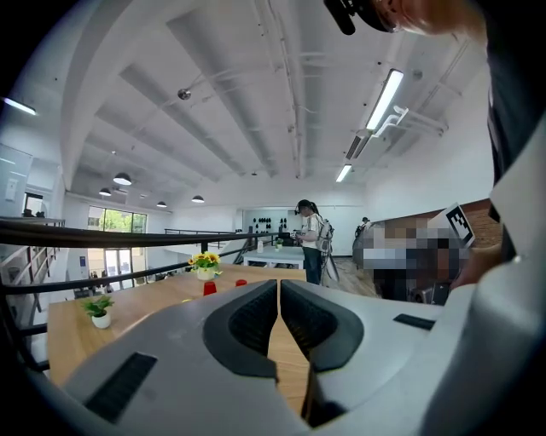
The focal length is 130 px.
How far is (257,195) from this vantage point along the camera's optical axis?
5.678 m

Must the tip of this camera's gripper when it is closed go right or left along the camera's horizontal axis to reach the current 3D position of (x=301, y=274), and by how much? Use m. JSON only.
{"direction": "right", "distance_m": 0.173}

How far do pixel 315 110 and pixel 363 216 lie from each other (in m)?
4.284

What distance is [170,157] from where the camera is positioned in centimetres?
341.7

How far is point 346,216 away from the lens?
481.0 cm

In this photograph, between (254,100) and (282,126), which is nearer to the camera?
(254,100)

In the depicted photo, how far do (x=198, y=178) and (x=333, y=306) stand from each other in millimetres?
6790

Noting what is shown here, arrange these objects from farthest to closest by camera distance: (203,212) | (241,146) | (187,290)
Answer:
1. (203,212)
2. (241,146)
3. (187,290)

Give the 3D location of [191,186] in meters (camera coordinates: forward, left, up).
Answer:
(5.722, 4.228, 1.551)

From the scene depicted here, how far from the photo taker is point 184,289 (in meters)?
0.511

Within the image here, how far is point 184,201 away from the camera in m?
5.713

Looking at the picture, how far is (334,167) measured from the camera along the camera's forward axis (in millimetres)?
4361

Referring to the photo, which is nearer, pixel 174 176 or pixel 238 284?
pixel 238 284

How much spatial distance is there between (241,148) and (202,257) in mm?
4126

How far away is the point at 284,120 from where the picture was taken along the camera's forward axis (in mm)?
2578

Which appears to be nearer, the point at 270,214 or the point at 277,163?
the point at 277,163

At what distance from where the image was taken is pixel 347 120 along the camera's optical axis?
2.226m

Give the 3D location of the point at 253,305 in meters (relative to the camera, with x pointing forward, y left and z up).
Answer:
(0.072, 0.014, -0.056)

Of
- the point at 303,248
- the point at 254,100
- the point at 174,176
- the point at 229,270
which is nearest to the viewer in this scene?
the point at 229,270

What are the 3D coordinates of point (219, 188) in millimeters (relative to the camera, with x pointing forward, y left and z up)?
(5860, 2710, 1409)

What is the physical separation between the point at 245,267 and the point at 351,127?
11.552ft

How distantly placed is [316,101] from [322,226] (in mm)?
2359

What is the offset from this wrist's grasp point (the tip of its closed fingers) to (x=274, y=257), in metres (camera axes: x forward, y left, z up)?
(1.452, 0.029, -0.443)

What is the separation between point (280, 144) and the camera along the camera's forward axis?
351.4 cm

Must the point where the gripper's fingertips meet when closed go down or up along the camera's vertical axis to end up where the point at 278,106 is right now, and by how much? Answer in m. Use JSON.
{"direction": "up", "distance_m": 2.372}

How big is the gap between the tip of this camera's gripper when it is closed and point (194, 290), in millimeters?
656

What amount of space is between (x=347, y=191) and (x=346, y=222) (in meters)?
1.308
